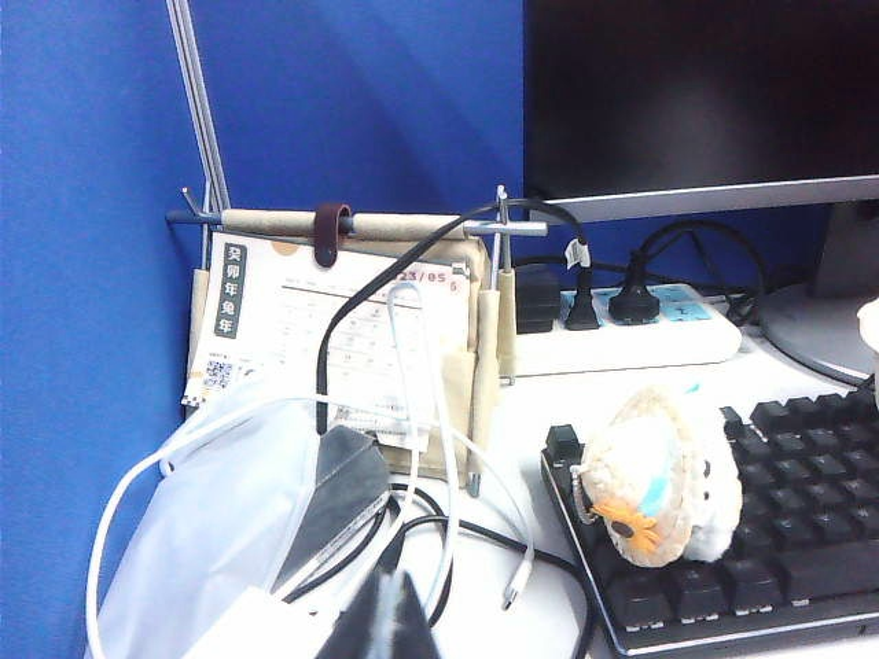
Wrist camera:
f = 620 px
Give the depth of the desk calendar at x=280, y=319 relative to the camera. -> Roughly 392 mm
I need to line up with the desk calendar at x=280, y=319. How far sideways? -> Left: 101 mm
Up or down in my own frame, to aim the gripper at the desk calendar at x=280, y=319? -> Down
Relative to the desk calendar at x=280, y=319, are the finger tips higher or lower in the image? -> Lower
